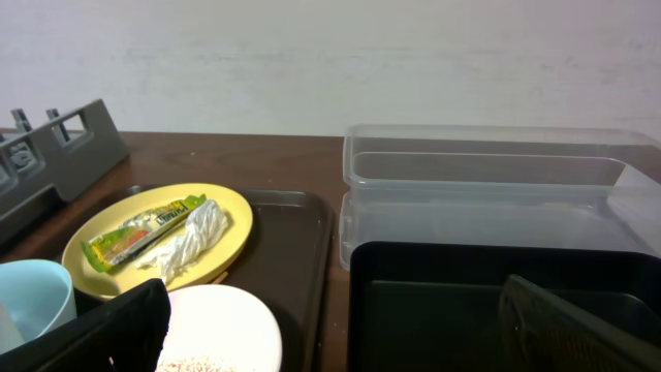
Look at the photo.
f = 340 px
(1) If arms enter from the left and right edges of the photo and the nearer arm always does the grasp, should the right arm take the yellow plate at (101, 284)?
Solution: no
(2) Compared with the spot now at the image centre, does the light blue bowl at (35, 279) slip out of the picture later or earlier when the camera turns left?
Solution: later
